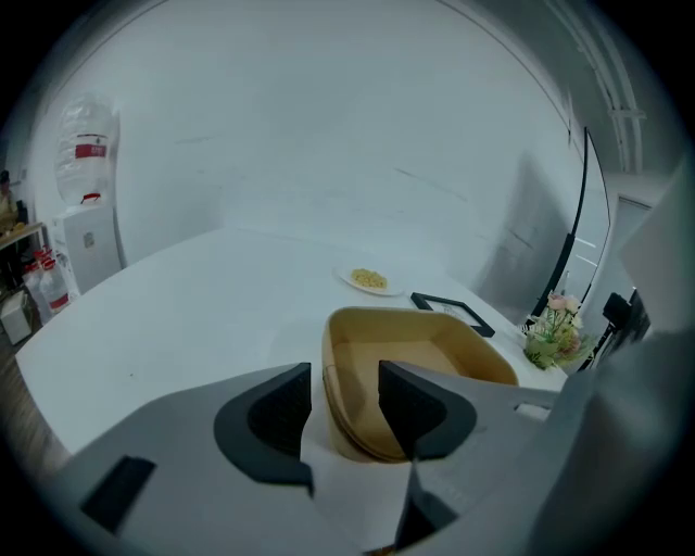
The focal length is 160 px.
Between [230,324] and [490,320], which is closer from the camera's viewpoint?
[230,324]

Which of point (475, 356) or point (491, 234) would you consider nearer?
point (475, 356)

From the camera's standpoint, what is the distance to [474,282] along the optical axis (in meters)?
0.717

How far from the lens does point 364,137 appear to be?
41.7 cm

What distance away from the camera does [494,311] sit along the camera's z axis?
0.398 metres

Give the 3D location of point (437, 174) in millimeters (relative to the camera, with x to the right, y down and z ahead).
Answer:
(325, -384, 482)

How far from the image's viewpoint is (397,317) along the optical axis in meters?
0.147

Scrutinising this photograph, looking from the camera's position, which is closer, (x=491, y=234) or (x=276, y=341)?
(x=276, y=341)

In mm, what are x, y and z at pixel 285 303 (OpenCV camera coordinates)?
(-89, 33, 229)

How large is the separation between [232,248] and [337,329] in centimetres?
36.9

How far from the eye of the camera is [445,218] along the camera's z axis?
1.832ft

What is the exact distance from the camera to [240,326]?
0.168 metres

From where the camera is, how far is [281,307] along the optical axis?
8.57 inches

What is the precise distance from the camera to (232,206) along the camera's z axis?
1.529 feet

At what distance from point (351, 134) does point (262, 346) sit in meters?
0.596

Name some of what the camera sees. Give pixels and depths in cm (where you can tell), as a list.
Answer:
- container [425,357]: 14.6 cm
- water bottle [87,152]

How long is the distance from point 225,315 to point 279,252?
0.251 meters

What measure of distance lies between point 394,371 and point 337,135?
602 mm
